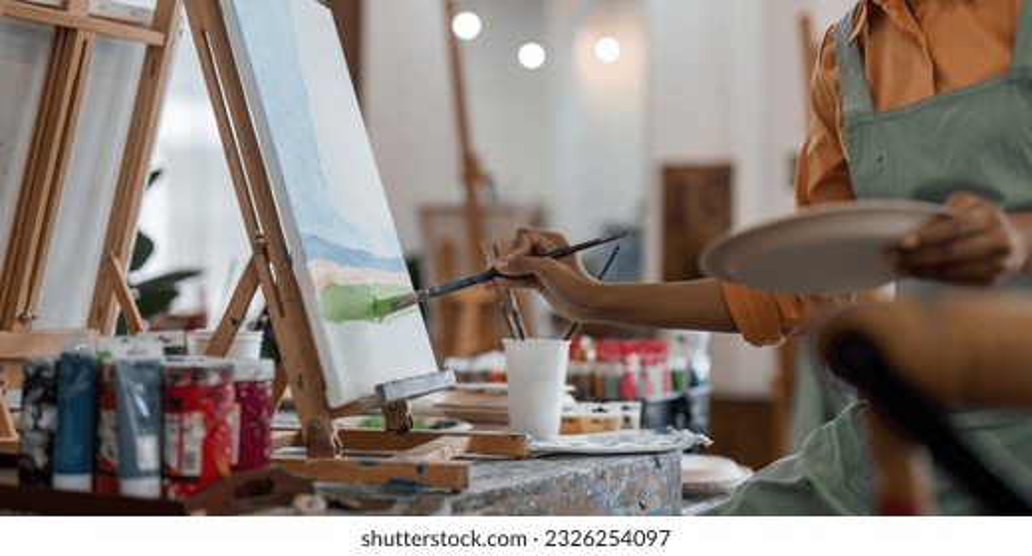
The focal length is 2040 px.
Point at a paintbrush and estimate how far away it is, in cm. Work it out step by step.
Pixel: (471, 280)
Endpoints: (374, 310), (626, 233)
Size in the image = √((626 − 374)² + (310 − 233)²) = 264 px
Physical size ≈ 24.7 cm
Distance = focal length × physical size / size in the image = 2040 × 24.7 / 264 = 190.9 cm
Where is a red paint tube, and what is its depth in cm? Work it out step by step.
Pixel: (195, 425)
Endpoints: (189, 497), (201, 358)
Size in the image = √((201 − 189)² + (497 − 358)²) = 140 px
Physical size ≈ 10.9 cm
Distance = focal length × physical size / size in the image = 2040 × 10.9 / 140 = 158.8 cm
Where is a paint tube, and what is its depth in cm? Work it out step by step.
Pixel: (137, 416)
Endpoints: (133, 338), (141, 497)
Size in the image = √((141 − 133)² + (497 − 338)²) = 159 px
Physical size ≈ 12.4 cm
Distance = focal length × physical size / size in the image = 2040 × 12.4 / 159 = 159.1 cm
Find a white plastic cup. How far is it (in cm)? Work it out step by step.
Pixel: (536, 384)
Endpoints: (534, 433), (538, 340)
Size in the image = √((538 − 534)² + (433 − 340)²) = 93 px
Physical size ≈ 9.4 cm
Distance = focal length × physical size / size in the image = 2040 × 9.4 / 93 = 206.2 cm
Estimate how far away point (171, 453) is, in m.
1.595
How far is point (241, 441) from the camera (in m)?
1.641
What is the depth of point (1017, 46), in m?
1.756
